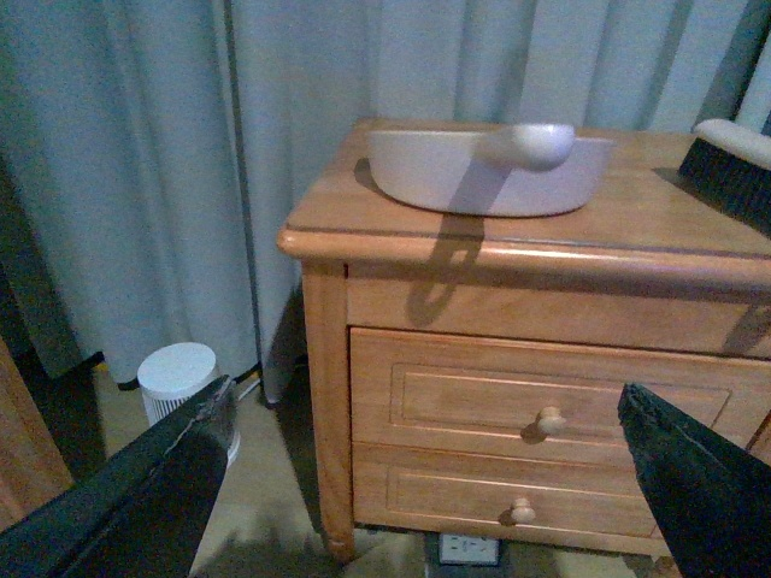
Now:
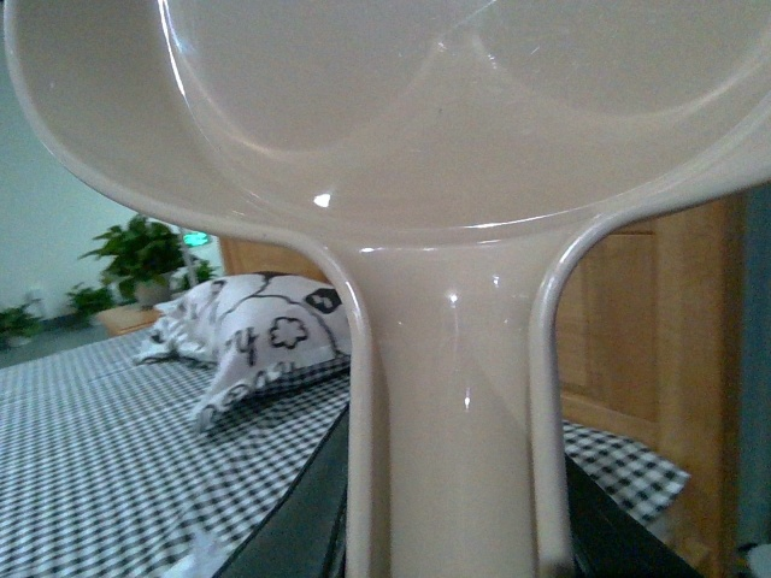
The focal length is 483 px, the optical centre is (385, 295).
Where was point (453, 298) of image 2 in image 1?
moved
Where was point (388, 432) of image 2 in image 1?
moved
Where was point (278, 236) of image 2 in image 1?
moved
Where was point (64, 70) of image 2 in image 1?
out of view
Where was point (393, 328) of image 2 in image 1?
moved
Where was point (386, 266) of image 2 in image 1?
moved
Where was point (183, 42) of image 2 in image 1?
out of view
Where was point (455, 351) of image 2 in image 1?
moved
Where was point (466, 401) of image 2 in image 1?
moved
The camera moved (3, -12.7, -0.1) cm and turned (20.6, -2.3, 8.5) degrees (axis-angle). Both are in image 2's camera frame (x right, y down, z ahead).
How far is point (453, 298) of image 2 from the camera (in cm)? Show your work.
Same point in image 1: it moved, so can't triangulate
Depth ≈ 8.9 cm
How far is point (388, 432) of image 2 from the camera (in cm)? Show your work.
Same point in image 1: it moved, so can't triangulate
Depth ≈ 8.0 cm
